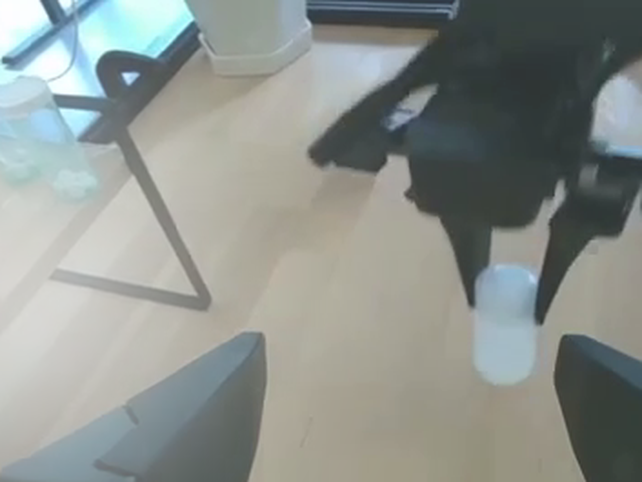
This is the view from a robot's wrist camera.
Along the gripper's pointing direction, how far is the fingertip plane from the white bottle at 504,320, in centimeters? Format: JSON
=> {"answer_cm": 18.4}
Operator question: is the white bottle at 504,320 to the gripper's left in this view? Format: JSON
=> {"answer": false}
